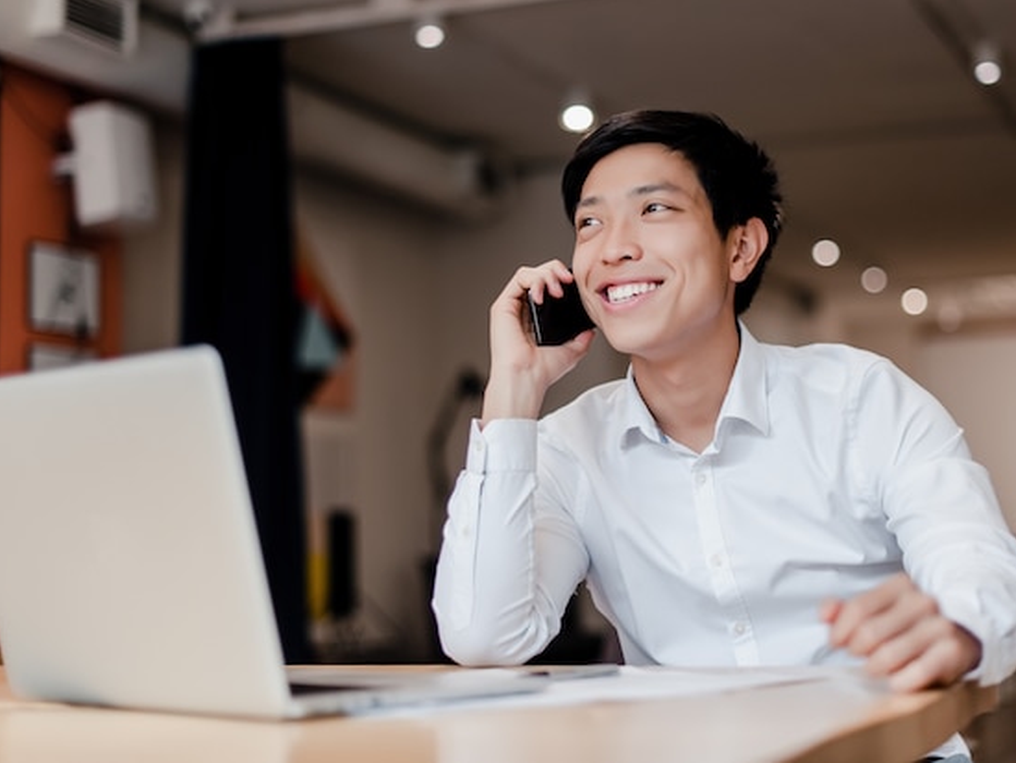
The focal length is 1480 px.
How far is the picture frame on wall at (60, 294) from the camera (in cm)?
558.2
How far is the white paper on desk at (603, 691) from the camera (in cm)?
122.7
